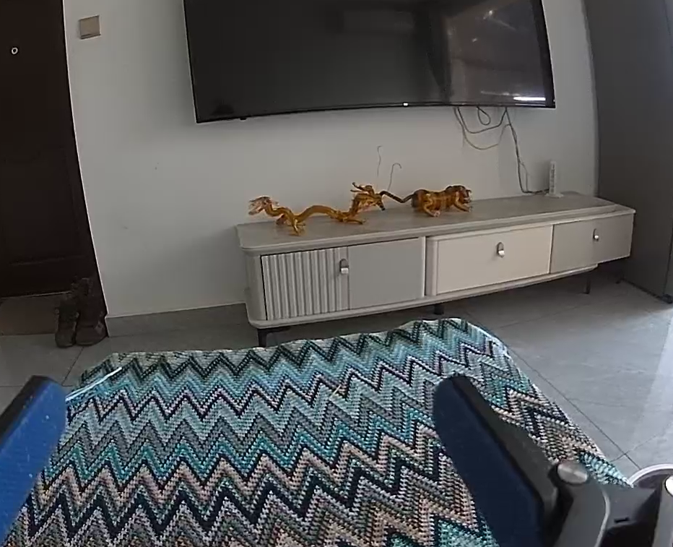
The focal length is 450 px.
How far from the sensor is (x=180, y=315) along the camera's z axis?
1699mm

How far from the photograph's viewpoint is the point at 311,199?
1.659 meters

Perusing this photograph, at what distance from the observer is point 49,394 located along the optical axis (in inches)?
3.66

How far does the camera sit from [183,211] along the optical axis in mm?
1570

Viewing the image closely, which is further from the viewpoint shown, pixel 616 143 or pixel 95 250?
pixel 616 143

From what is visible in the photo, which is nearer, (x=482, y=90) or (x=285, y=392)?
(x=285, y=392)

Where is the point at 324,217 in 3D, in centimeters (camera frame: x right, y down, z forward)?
(-4.3, -20.6, 164.4)

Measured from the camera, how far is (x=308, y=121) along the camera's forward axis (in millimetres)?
1568

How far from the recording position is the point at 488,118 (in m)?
1.779

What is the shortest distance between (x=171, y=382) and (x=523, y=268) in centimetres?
153.3

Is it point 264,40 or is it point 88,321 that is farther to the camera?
point 88,321

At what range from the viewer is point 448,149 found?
1.767m

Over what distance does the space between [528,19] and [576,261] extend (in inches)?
42.45

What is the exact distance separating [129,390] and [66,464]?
15.3cm

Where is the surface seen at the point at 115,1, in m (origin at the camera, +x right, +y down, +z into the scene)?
(-0.784, -1.028, 1.276)

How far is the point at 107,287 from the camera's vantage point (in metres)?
1.617

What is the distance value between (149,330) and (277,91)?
3.506 feet

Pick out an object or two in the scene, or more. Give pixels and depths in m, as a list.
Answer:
- low cabinet (437, 254): 1.584 m
